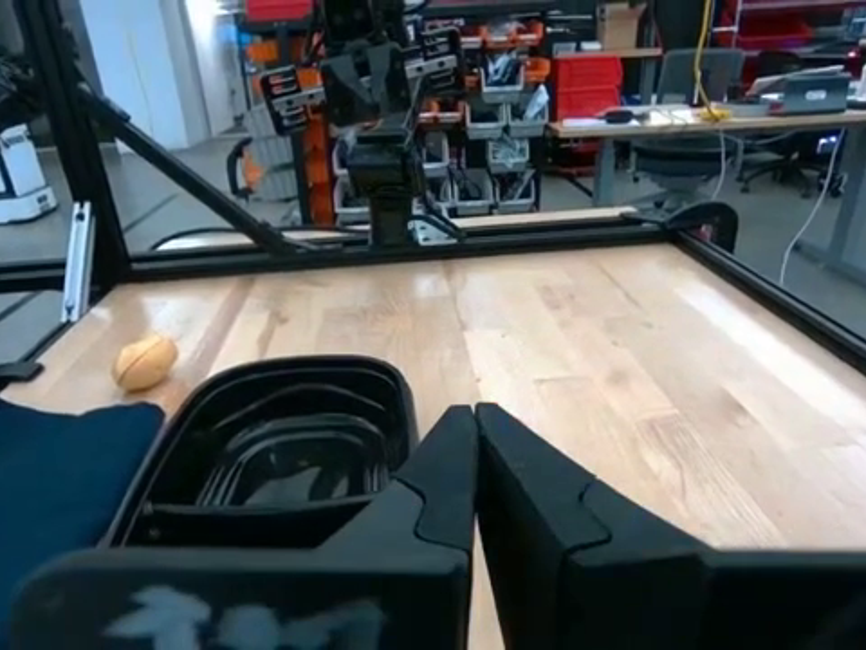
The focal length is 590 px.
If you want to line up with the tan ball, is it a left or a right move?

Left

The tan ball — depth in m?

0.484m

